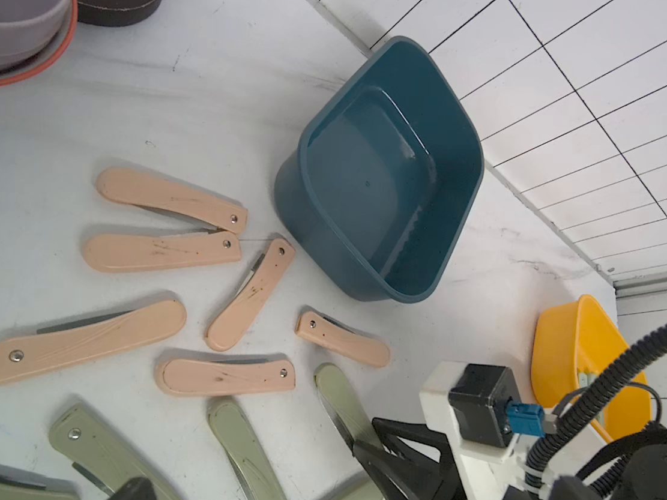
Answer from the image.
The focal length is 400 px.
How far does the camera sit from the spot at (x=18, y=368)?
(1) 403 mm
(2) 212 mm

(2) 212 mm

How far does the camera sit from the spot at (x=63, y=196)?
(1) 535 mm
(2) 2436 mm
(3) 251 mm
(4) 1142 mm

(3) 251 mm

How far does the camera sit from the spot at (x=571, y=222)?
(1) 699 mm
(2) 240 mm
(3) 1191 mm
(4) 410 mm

(1) 699 mm

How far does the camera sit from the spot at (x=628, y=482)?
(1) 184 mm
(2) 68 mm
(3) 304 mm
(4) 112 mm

(1) 184 mm

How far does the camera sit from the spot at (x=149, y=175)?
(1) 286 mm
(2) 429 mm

(1) 286 mm

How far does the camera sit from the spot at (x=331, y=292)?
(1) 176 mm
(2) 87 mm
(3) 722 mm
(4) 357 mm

(4) 357 mm

